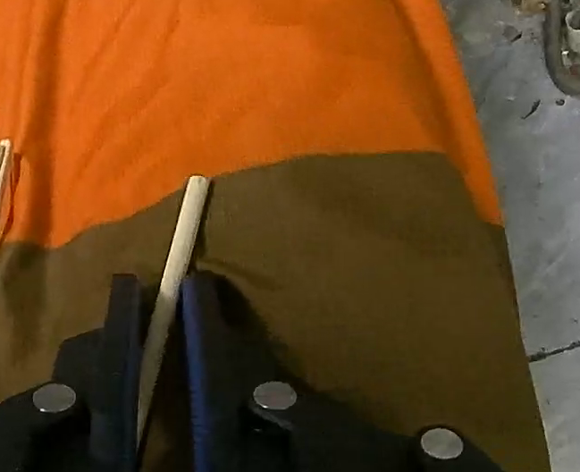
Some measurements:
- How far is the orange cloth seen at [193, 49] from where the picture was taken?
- 16 cm or so.
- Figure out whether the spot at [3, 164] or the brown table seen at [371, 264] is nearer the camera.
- Going with the brown table seen at [371, 264].
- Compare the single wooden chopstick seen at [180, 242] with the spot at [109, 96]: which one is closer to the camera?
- The closer one is the single wooden chopstick seen at [180, 242].
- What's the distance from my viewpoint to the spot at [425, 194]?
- That's 13 cm.
